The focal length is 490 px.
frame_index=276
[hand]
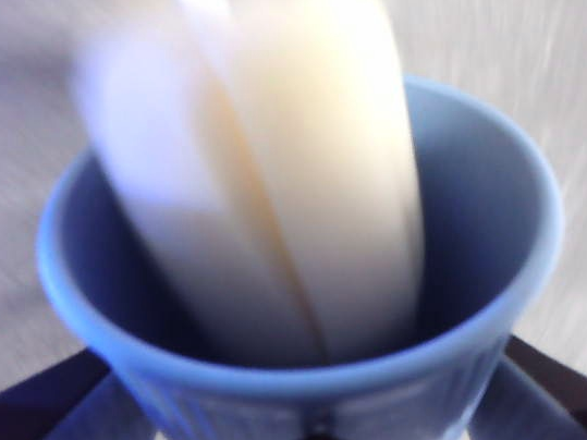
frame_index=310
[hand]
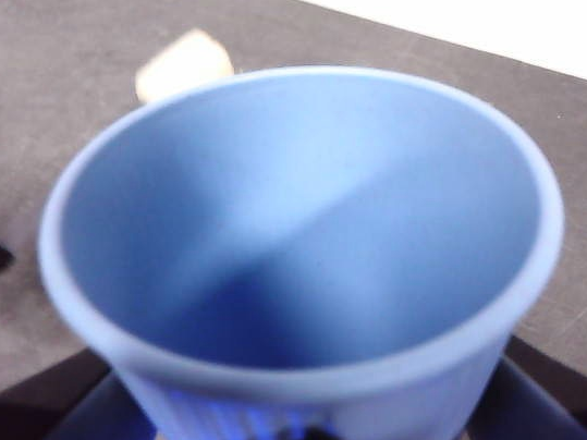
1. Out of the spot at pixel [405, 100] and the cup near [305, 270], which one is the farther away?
The cup near [305, 270].
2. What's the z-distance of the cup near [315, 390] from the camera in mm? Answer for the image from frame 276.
58 millimeters.
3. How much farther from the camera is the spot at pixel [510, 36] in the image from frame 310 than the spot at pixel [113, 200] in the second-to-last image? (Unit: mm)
580 millimeters.
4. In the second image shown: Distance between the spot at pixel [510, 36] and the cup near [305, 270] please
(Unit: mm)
679 millimeters.
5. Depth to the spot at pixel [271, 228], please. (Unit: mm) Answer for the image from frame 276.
118 millimeters.
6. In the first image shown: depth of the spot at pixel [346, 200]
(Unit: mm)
115 millimeters.
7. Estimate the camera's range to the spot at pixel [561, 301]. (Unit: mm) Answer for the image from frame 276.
551 millimeters.
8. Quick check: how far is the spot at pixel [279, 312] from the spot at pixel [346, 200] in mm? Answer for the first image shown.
31 millimeters.
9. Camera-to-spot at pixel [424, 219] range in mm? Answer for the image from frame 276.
119 millimeters.
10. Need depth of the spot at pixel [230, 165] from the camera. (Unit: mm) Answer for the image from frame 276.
112 millimeters.
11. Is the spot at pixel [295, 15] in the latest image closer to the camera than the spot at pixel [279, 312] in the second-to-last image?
No.
